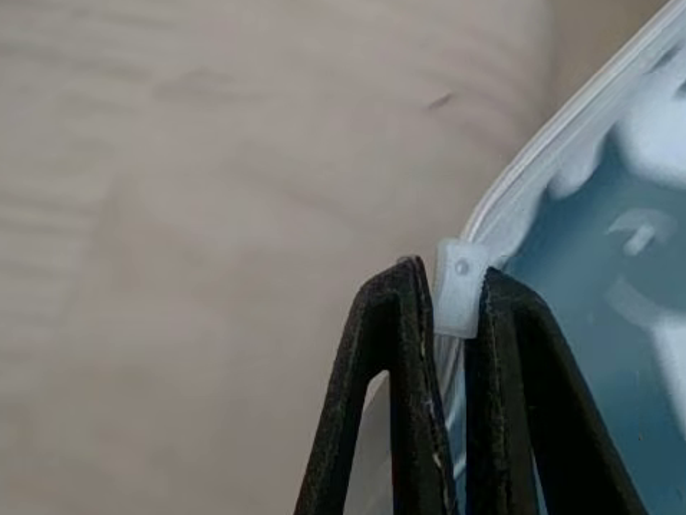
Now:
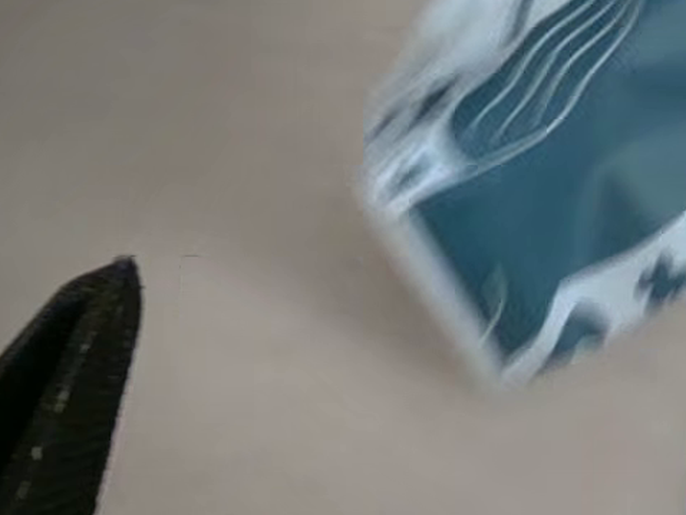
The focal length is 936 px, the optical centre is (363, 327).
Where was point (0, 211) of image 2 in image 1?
out of view
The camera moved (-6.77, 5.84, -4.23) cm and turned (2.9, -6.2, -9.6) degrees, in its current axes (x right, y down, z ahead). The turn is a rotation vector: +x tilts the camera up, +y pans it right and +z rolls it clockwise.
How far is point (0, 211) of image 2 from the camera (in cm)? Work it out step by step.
Same point in image 1: out of view, so can't triangulate
Depth by eye ≈ 27.7 cm
